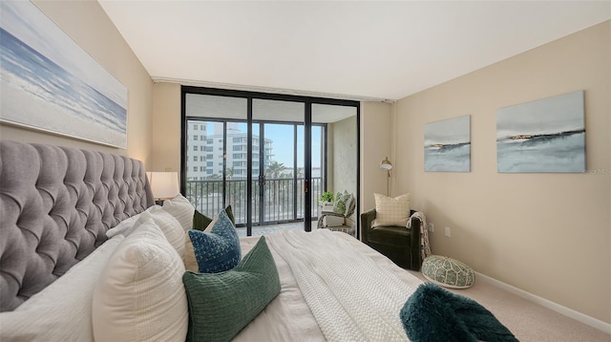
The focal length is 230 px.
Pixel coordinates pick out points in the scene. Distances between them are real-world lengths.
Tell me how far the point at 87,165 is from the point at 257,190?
2.48m

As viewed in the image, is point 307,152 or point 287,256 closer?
point 287,256

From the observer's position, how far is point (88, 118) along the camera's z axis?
1394 mm

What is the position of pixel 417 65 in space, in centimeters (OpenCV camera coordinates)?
(129, -122, 268)

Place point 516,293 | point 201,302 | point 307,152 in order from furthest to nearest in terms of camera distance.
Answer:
point 307,152, point 516,293, point 201,302

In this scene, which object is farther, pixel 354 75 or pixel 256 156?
pixel 256 156

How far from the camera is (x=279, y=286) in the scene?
1.25 metres

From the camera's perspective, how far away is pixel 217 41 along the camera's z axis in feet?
7.06

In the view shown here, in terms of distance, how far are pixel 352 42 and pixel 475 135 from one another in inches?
77.2

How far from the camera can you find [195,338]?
83 centimetres

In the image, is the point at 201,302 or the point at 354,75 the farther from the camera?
the point at 354,75

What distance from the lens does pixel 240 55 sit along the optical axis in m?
2.43

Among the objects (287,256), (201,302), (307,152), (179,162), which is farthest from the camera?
(307,152)

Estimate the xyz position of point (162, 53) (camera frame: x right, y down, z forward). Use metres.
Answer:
(-1.45, -1.19, 2.37)

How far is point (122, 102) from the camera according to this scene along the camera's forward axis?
1.91 metres

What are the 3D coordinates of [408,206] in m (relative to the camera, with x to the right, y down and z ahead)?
(1.48, 0.52, 3.37)

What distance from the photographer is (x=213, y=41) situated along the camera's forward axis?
2150 mm

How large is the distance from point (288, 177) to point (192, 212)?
2198mm

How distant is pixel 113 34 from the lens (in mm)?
1837

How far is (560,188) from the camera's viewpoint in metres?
2.15

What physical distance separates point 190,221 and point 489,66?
3.54 meters

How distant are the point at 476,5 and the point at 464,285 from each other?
2630 millimetres

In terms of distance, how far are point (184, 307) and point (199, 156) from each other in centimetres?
294
